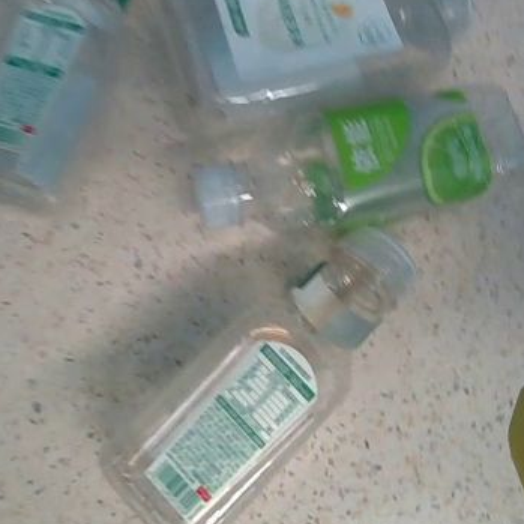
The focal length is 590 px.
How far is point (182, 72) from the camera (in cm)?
30.3
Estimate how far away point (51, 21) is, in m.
0.275
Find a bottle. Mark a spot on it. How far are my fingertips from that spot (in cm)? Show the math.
Where the fingertips would meet: pixel (219, 410), depth ≈ 9.3 cm
Bottle: pixel (192, 455), depth ≈ 22.8 cm
Forward = object depth - fingertip depth = 22.8 - 9.3 = 13.5 cm
Right of the fingertips ≈ -0.9 cm
Down from the fingertips ≈ 6.8 cm
Total distance = sqrt(forward^2 + right^2 + down^2) = sqrt(13.5^2 + (-0.9)^2 + 6.8^2) = 15.1 cm
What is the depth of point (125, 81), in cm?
33.3
